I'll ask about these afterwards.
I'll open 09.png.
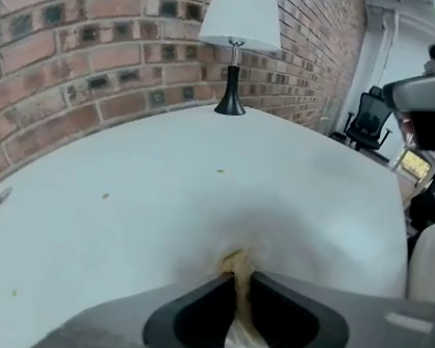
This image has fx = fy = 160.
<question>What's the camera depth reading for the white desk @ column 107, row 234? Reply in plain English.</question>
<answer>Estimated at 13.4 cm.</answer>
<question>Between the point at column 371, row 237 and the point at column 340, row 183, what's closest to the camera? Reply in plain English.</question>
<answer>Pretty sure it's the point at column 371, row 237.</answer>
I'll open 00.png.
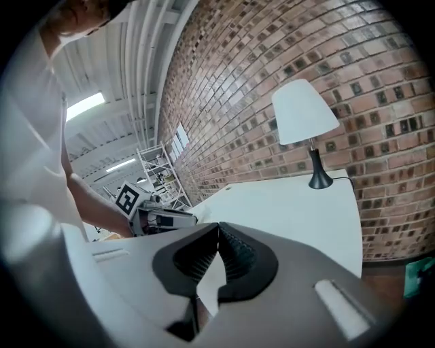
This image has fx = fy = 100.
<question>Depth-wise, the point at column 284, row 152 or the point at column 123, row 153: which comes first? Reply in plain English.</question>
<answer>Looks like the point at column 284, row 152.</answer>
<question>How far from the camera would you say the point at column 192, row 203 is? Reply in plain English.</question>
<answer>It's roughly 235.2 cm from the lens.</answer>
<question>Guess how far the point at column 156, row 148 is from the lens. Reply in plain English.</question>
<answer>221.9 cm, roughly.</answer>
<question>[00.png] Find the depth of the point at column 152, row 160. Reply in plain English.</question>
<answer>242.4 cm.</answer>
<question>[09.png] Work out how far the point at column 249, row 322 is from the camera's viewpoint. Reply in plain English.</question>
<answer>The camera is 8.1 cm from the point at column 249, row 322.</answer>
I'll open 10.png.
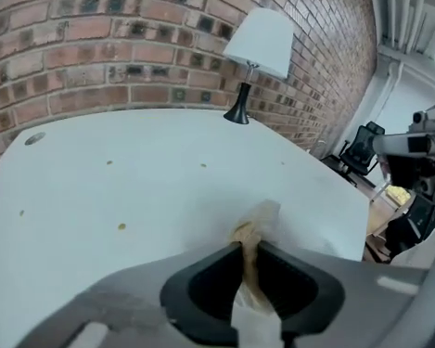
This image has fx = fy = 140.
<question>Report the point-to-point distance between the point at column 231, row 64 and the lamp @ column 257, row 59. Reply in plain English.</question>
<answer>Straight line: 19.7 cm.</answer>
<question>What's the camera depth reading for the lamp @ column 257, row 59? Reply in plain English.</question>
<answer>Looks like 28.7 cm.</answer>
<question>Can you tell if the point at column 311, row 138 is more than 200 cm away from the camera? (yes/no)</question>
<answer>No.</answer>
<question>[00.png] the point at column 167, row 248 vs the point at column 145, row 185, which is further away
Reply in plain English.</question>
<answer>The point at column 145, row 185 is further.</answer>
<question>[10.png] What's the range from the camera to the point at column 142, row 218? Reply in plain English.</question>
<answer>I'd say 14.8 cm.</answer>
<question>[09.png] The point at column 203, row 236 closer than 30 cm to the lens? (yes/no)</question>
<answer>Yes.</answer>
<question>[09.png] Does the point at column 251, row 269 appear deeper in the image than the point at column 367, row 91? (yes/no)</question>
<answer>No.</answer>
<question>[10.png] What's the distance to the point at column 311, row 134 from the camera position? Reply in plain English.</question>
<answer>Roughly 120.2 cm from the viewpoint.</answer>
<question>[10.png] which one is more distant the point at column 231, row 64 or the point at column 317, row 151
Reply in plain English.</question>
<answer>I think the point at column 317, row 151.</answer>
